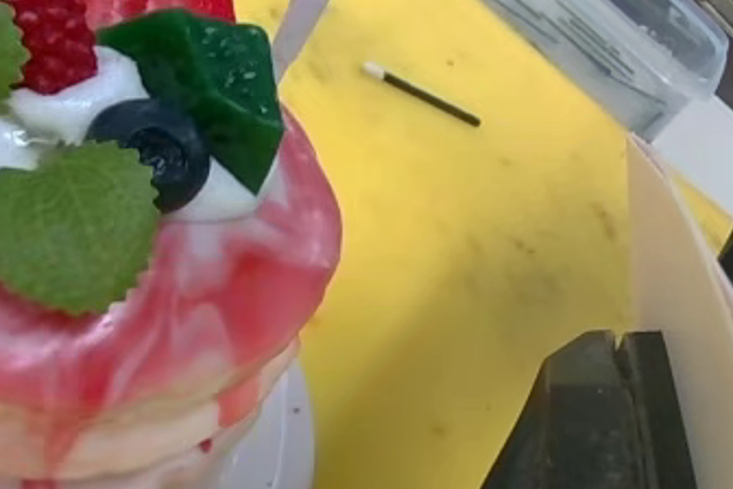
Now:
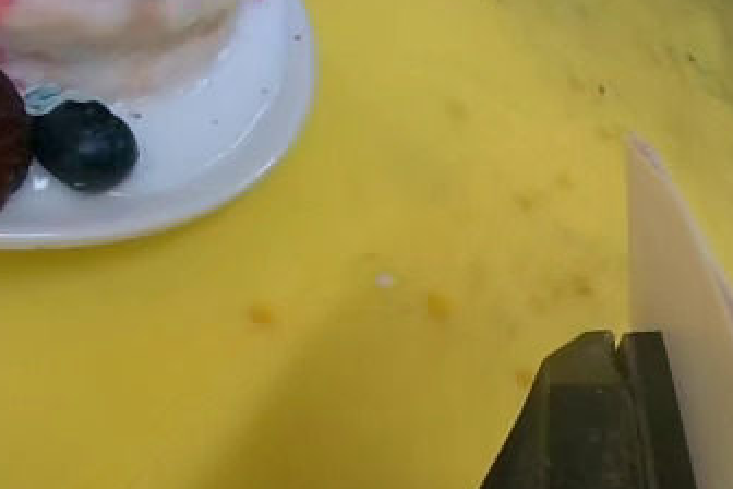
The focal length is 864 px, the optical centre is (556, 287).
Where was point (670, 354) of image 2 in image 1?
on the gripper
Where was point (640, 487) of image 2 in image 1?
on the gripper
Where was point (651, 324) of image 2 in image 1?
on the gripper
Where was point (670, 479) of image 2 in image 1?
on the gripper
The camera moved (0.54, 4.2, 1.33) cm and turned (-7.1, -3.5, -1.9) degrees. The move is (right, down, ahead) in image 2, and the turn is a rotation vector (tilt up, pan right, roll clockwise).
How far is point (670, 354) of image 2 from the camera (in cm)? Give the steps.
Match in image 1: it moves with the camera, so can't triangulate
Depth ≈ 7.1 cm
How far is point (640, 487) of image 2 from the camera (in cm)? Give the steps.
Match in image 1: it moves with the camera, so can't triangulate
Depth ≈ 6.0 cm
